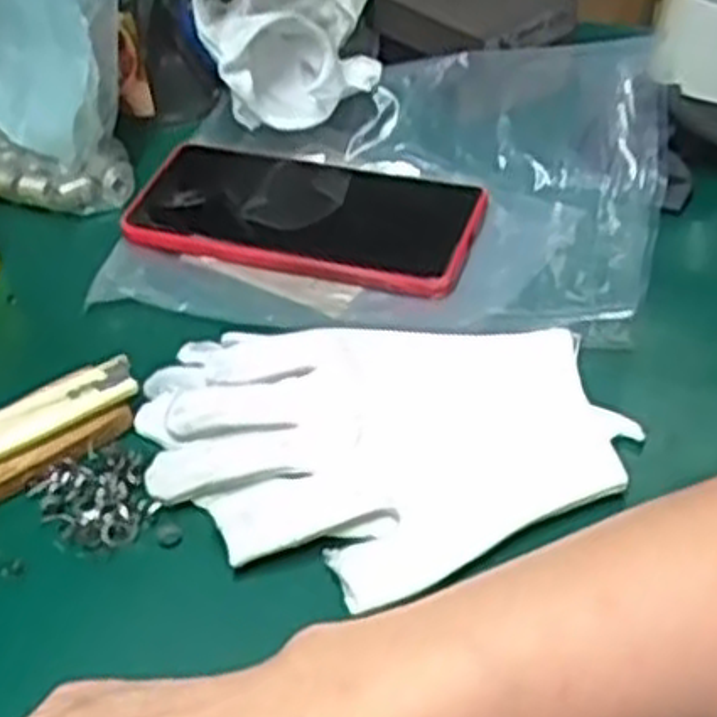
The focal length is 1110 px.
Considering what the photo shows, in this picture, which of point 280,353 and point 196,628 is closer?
point 196,628

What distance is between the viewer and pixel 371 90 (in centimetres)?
57.6

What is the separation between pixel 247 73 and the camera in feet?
1.810

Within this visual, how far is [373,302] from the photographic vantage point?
49.8 cm

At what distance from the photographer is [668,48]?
0.548 meters

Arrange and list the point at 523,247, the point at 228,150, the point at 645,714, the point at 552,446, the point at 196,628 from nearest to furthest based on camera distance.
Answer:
the point at 645,714, the point at 196,628, the point at 552,446, the point at 523,247, the point at 228,150

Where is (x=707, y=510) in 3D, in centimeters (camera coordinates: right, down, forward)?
(10.1, 4.4, 32.4)

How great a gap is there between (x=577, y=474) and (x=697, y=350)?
0.177m

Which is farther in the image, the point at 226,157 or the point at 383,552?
the point at 226,157

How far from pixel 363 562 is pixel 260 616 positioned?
0.133 feet

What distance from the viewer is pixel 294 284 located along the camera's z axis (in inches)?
20.08

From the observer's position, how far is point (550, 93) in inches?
21.83

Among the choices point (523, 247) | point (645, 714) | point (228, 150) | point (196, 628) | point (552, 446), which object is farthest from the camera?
point (228, 150)

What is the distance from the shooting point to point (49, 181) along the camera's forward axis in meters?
0.563

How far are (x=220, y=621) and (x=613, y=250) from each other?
25.0 centimetres

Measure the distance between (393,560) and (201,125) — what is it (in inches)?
12.99

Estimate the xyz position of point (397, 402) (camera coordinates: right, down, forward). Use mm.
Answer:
(15, 17, 432)

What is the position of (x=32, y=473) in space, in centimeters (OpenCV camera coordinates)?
(-12.7, 4.5, 42.6)

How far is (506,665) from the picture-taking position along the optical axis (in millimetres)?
297

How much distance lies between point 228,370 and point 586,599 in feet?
0.636

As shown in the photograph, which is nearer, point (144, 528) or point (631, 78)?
point (144, 528)

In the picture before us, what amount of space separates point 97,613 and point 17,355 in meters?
0.155

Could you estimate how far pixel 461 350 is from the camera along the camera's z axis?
447mm
